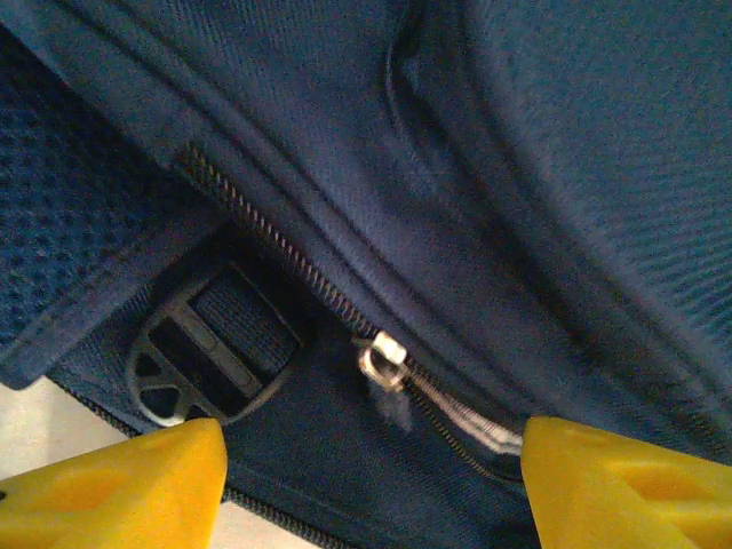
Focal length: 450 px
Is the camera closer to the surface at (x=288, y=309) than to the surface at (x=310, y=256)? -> No.
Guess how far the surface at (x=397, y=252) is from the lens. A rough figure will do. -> 0.08 m, roughly.
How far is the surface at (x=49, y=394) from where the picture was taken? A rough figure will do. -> Looks like 0.11 m.
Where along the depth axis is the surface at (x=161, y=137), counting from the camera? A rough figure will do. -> The camera is 0.08 m from the surface at (x=161, y=137).
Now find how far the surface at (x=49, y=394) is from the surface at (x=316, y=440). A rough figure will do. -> Roughly 0.07 m in a straight line.
